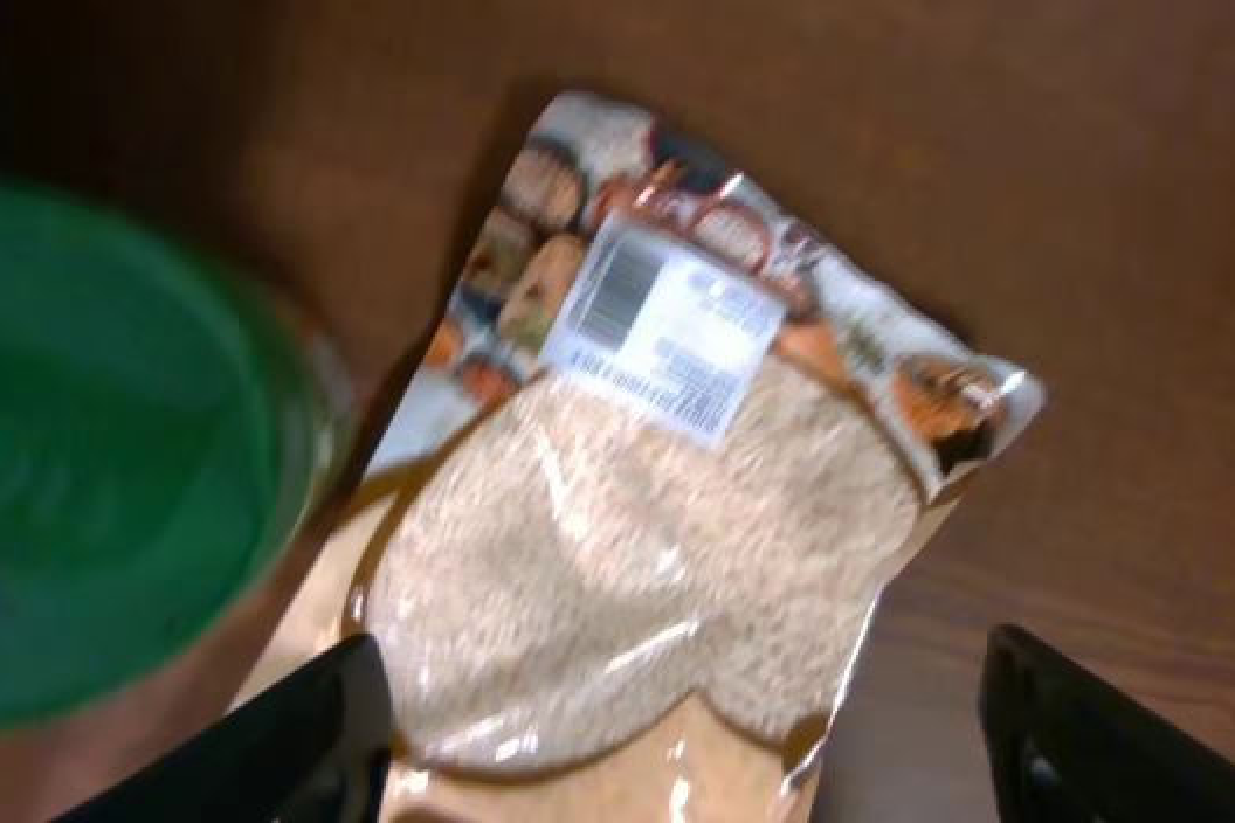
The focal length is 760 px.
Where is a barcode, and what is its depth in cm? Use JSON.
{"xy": [632, 265], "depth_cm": 18.0}
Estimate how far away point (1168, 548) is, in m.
0.262
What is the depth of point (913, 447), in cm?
20.0
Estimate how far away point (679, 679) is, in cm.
19.4
